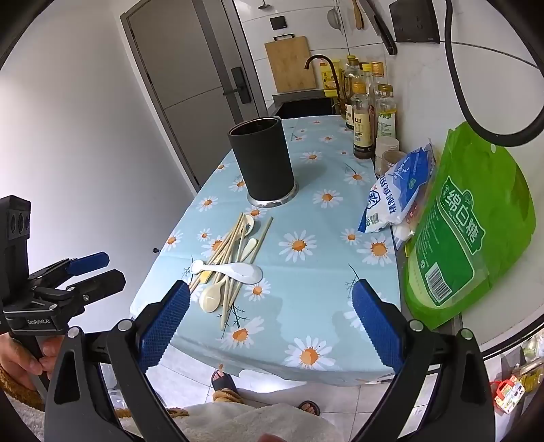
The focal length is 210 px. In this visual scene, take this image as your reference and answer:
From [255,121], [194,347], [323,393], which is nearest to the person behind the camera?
[194,347]

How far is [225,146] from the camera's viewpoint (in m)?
1.60

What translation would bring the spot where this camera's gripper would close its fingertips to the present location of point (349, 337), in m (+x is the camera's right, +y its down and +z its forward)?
(0.100, 0.107, 0.097)

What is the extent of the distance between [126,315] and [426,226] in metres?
1.80

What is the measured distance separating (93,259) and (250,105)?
4.682 ft

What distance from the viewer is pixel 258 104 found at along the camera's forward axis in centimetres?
127.8

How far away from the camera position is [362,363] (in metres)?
0.20

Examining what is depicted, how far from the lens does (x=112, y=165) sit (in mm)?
1134

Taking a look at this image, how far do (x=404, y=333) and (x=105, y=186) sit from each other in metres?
1.61

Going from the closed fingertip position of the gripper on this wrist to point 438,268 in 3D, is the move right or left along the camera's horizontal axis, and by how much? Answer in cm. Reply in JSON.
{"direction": "right", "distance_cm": 18.3}

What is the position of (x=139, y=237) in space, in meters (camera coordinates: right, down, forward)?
(-1.028, 0.090, 1.424)

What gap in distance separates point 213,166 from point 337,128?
1345 mm

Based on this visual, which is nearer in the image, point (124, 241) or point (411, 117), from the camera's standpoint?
point (411, 117)

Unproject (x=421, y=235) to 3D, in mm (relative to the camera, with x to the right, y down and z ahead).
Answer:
(195, 13, 216)

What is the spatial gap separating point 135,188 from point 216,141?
0.76m

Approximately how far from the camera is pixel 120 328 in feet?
0.20

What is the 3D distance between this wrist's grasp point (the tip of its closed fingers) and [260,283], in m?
0.20

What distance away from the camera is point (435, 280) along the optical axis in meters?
0.17

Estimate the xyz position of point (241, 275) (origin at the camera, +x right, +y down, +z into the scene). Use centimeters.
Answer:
(-4.3, 7.8, 31.6)

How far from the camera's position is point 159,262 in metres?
0.41

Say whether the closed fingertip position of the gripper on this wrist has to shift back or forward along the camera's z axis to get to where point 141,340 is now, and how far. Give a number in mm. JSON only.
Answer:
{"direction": "back", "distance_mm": 70}

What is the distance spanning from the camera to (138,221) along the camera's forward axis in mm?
1412

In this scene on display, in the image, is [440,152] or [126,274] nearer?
[440,152]

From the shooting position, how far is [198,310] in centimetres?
30.7

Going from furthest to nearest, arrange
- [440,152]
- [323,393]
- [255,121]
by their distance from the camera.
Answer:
[323,393] > [255,121] > [440,152]

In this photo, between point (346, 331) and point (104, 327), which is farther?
point (104, 327)

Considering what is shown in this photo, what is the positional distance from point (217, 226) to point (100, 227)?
1.22 m
